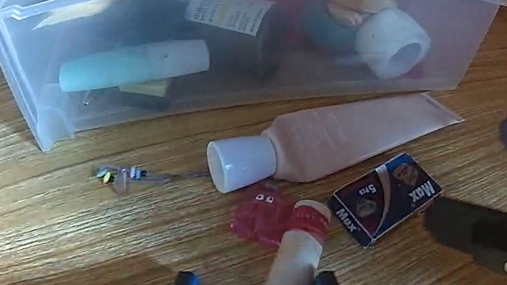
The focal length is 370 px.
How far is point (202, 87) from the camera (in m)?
0.171
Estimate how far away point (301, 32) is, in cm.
15.5
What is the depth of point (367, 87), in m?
0.198
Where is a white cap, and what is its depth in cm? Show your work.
Pixel: (239, 163)
Edges: (236, 137), (248, 185)
Size in the image = sqrt((248 - 236)**2 + (185 - 137)**2) = 49 px
Physical size ~ 2.0 cm
Distance = focal length * physical size / size in the image = 370 * 2.0 / 49 = 15.1 cm
